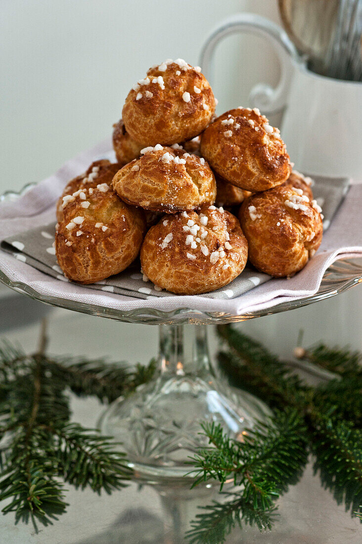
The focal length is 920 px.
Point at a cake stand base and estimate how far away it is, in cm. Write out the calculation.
Position in the image: (177, 408)
Edges: (133, 471), (211, 364)
Span in pixels = √((211 − 133)² + (471 − 364)²) = 132 px
Actual span ≈ 9.0 cm
Depth = focal length × actual span ÷ span in pixels = 920 × 9.0 ÷ 132 = 62.7 cm
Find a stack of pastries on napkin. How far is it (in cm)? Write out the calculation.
Position in the image: (188, 194)
Edges: (60, 200), (310, 189)
Span in pixels = √((310 − 60)² + (200 − 189)²) = 250 px
Actual span ≈ 14.6 cm
Depth = focal length × actual span ÷ span in pixels = 920 × 14.6 ÷ 250 = 53.7 cm
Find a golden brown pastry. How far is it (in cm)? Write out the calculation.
Position in the image: (195, 251)
Edges: (141, 263), (245, 239)
Span in pixels = √((245 − 141)² + (263 − 239)²) = 107 px
Actual span ≈ 6.0 cm
Depth = focal length × actual span ÷ span in pixels = 920 × 6.0 ÷ 107 = 51.6 cm
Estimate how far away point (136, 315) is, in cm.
49.5
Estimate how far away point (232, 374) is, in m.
0.714
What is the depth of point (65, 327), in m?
0.808
